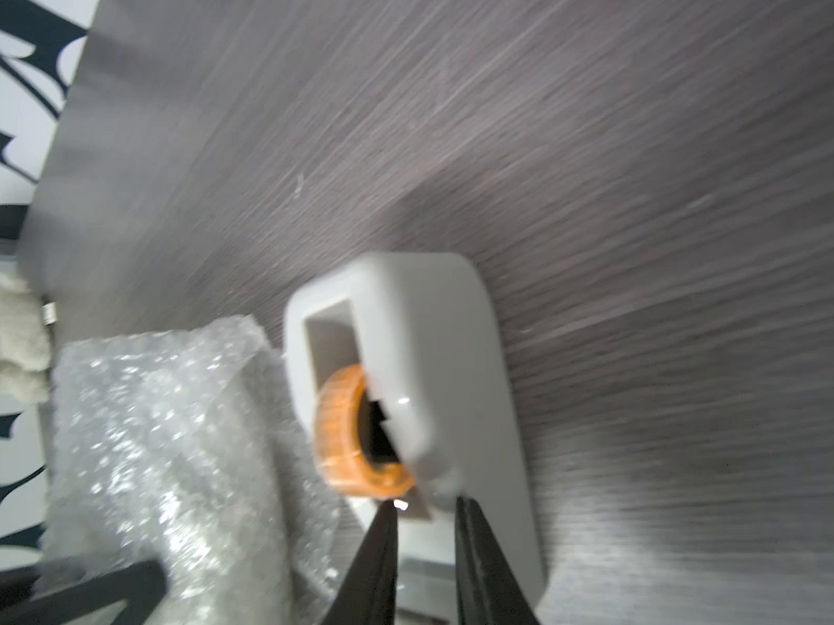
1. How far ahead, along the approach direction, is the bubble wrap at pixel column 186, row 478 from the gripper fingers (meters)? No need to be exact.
0.05
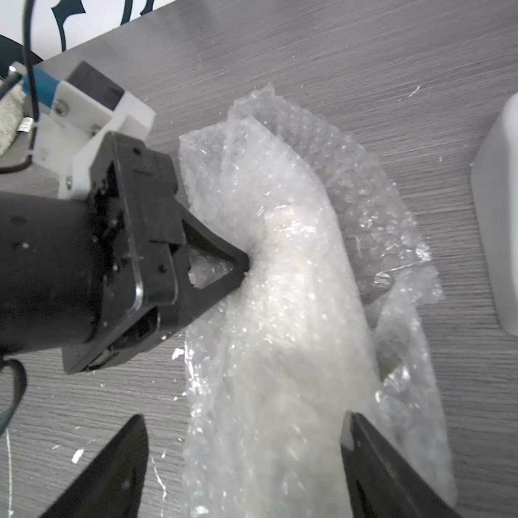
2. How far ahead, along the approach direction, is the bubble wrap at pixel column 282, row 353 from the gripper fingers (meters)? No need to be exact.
0.04
